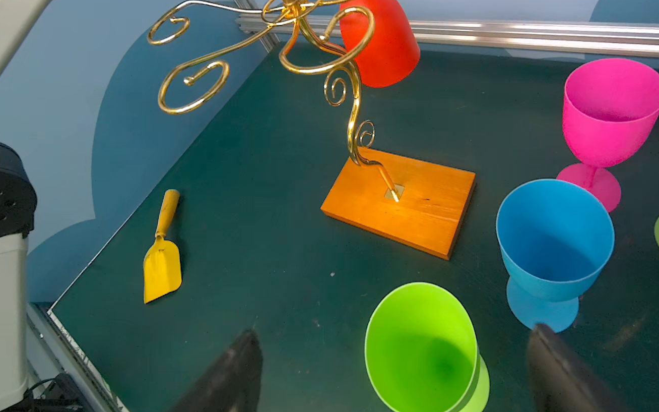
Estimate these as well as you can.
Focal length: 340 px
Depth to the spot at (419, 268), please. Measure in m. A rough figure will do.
0.46 m
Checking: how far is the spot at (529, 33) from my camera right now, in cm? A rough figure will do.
47 cm
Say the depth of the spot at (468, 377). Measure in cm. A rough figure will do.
32 cm
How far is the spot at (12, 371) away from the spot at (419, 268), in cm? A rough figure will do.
47 cm
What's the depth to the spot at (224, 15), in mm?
871 mm
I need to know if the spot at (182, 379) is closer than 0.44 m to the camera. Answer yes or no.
no
